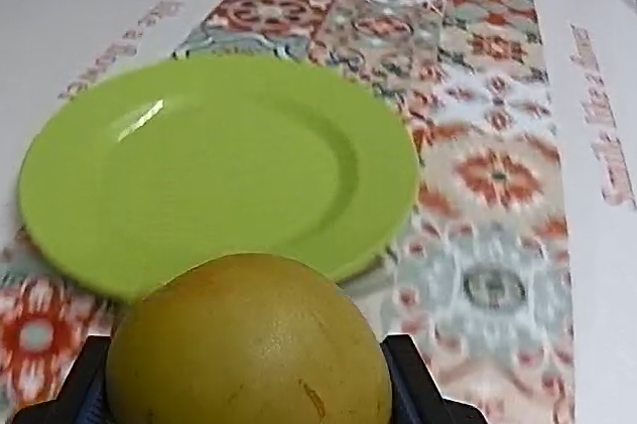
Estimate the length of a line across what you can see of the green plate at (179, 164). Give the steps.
True size ≈ 21.7 cm
Opposite edges: (19, 193), (415, 152)
Size in the image = sqrt((415 - 19)^2 + (193 - 152)^2) = 398 px
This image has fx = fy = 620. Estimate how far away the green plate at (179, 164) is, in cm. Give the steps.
Depth = focal length * true size / size in the image = 620 * 21.7 / 398 = 33.8 cm
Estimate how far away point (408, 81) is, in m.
0.437
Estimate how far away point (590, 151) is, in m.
0.371
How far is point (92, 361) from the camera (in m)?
0.106
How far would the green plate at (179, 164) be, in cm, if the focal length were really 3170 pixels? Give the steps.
Depth = focal length * true size / size in the image = 3170 * 21.7 / 398 = 172.8 cm
